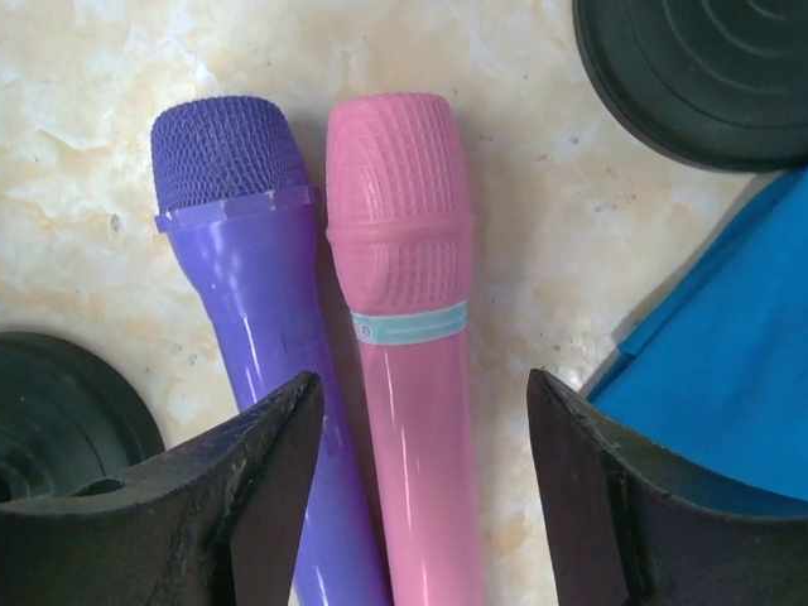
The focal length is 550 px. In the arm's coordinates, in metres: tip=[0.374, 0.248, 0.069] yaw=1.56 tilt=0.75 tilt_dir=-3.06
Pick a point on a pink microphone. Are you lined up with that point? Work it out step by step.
Pink microphone: at (403, 253)
Where the gripper would land, going straight down: (429, 369)
Error right in the picture ≈ -0.006 m
Error up in the picture ≈ 0.035 m
Picture right, in the arm's axes = (cos(yaw), sin(yaw)) = (cos(1.56), sin(1.56)) = (0.011, 1.000)
Picture up, in the arm's axes = (-sin(yaw), cos(yaw)) = (-1.000, 0.011)
Move = error right * picture right + error up * picture up = -0.006 * (0.011, 1.000) + 0.035 * (-1.000, 0.011) = (-0.035, -0.006) m
Goal = tip + move = (0.374, 0.248) + (-0.035, -0.006) = (0.339, 0.242) m
Distance to move = sqrt((-0.035)^2 + (-0.006)^2) = 0.036 m
Lined up (within 0.02 m)? 0.036 >= 0.02, so no
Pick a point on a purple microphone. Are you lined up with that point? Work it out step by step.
Purple microphone: at (235, 215)
Where the gripper would land, going straight down: (429, 369)
Error right in the picture ≈ -0.052 m
Error up in the picture ≈ 0.044 m
Picture right, in the arm's axes = (cos(yaw), sin(yaw)) = (cos(1.56), sin(1.56)) = (0.011, 1.000)
Picture up, in the arm's axes = (-sin(yaw), cos(yaw)) = (-1.000, 0.011)
Move = error right * picture right + error up * picture up = -0.052 * (0.011, 1.000) + 0.044 * (-1.000, 0.011) = (-0.045, -0.052) m
Goal = tip + move = (0.374, 0.248) + (-0.045, -0.052) = (0.329, 0.196) m
Distance to move = sqrt((-0.045)^2 + (-0.052)^2) = 0.069 m
Lined up (within 0.02 m)? 0.069 >= 0.02, so no
